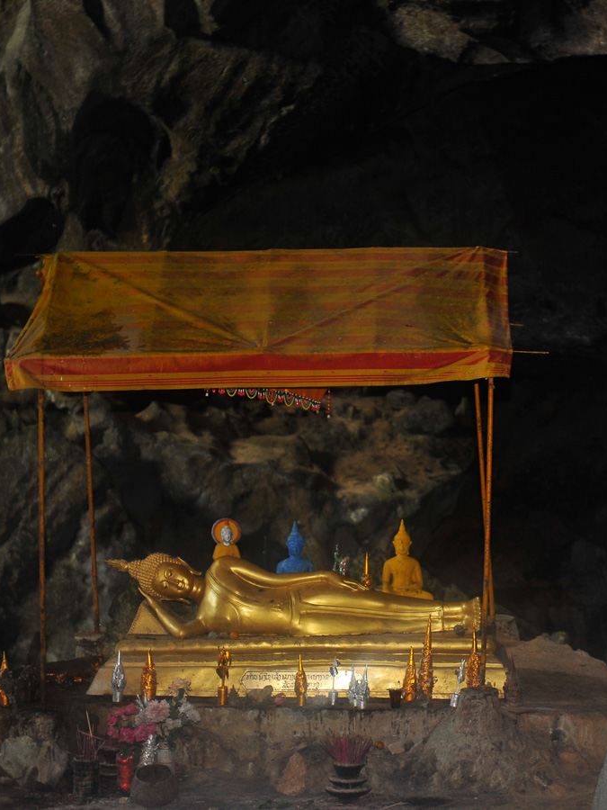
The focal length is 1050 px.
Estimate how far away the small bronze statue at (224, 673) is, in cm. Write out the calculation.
Edge pixels: (225, 648), (219, 705)
True size ≈ 38.4 cm
Apparent size = √((225 − 219)² + (705 − 648)²) = 57 px
Distance = focal length × true size / apparent size = 1050 × 38.4 / 57 = 707.4 cm
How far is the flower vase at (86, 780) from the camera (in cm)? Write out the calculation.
Edge pixels: (81, 759), (81, 802)
True size ≈ 24.8 cm
Apparent size = 802 − 759 = 43 px
Distance = focal length × true size / apparent size = 1050 × 24.8 / 43 = 605.6 cm
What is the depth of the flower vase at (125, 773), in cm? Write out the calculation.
Edge pixels: (125, 748), (125, 793)
True size ≈ 26.3 cm
Apparent size = 793 − 748 = 45 px
Distance = focal length × true size / apparent size = 1050 × 26.3 / 45 = 613.7 cm
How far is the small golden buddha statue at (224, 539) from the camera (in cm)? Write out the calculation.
Edge pixels: (225, 517), (225, 556)
True size ≈ 29.5 cm
Apparent size = 556 − 517 = 39 px
Distance = focal length × true size / apparent size = 1050 × 29.5 / 39 = 794.2 cm
